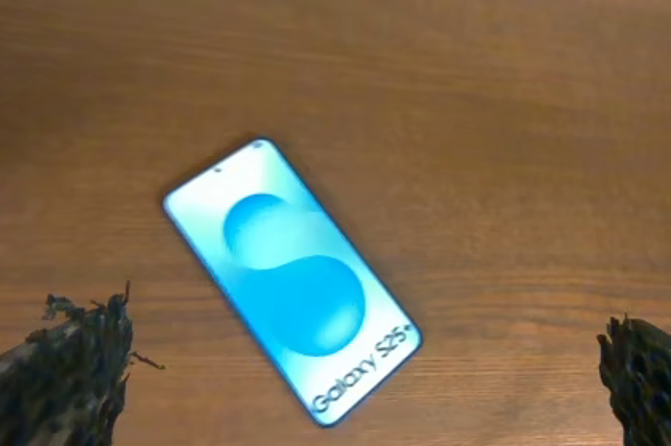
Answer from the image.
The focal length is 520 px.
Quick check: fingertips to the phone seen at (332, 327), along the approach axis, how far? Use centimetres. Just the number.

14.6

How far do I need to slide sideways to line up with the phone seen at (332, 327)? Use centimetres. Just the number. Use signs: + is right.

-2.4

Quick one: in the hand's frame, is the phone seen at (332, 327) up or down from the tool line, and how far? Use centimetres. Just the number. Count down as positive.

13.8

